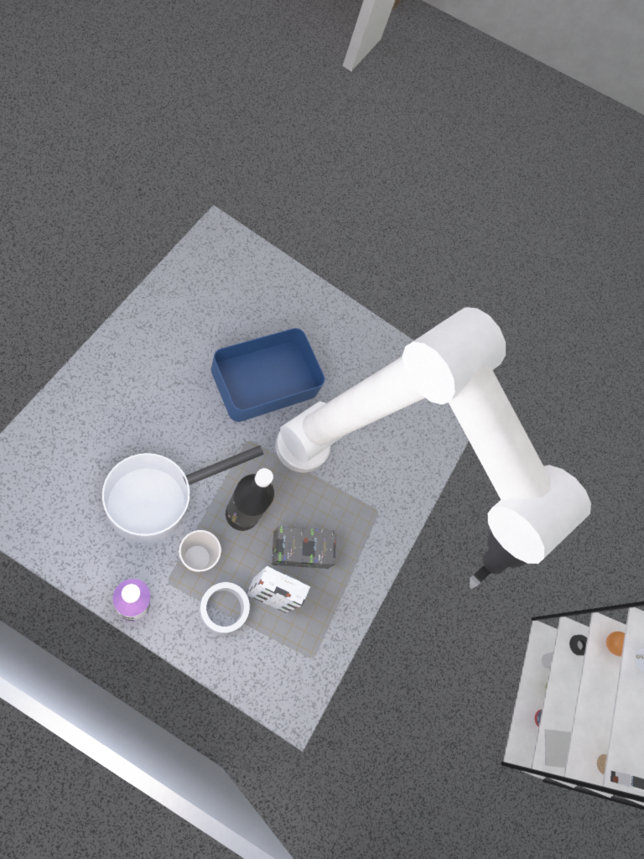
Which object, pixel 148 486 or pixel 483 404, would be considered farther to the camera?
pixel 148 486

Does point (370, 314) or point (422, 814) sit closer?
point (370, 314)

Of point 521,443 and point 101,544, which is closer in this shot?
point 521,443

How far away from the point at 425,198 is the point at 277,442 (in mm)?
1988

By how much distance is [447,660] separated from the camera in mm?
2317

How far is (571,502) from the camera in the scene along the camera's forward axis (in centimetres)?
88.0

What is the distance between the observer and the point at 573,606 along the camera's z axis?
2509mm

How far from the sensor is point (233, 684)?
131.7cm

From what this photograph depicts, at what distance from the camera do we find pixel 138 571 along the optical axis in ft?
4.42

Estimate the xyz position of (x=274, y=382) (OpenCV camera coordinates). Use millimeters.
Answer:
(-114, -112, 1564)

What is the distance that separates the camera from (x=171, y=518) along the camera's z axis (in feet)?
4.58

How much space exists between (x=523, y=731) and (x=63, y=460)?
1.84 meters

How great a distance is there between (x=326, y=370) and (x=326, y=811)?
4.671ft

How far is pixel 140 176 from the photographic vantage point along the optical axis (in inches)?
106.11

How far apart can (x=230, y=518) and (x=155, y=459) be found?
0.20m

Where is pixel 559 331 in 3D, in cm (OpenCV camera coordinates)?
(107.9, -44.3, 295.8)

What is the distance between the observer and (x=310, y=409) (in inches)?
55.79
